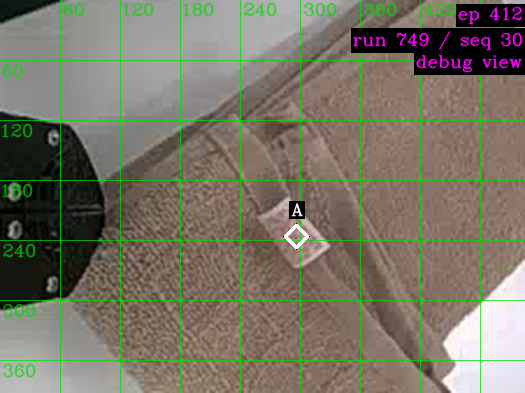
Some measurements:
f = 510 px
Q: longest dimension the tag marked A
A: 0.029 m
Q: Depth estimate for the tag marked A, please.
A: 0.218 m
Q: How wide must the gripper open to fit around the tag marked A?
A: 0.017 m
